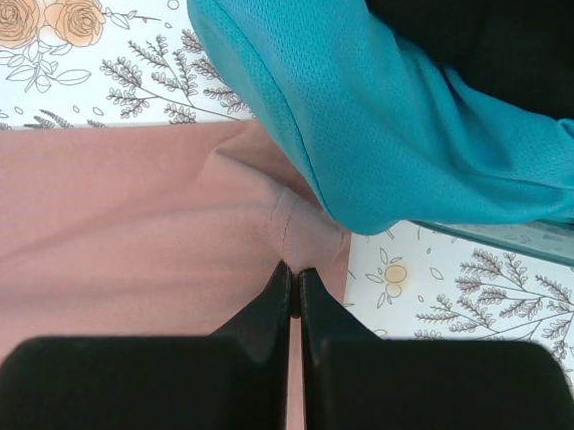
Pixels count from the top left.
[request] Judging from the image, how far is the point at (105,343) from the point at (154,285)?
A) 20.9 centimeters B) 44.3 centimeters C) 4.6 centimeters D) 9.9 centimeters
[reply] A)
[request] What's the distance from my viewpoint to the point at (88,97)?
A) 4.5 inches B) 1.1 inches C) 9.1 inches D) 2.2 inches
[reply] C)
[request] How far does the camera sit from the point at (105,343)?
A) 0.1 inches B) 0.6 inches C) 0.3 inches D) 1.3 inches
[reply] D)
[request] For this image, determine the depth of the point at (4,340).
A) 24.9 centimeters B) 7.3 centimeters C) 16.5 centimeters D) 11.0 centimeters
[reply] A)
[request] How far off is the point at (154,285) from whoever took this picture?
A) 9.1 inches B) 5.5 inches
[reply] A)
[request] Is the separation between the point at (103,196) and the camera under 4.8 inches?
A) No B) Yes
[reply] A)
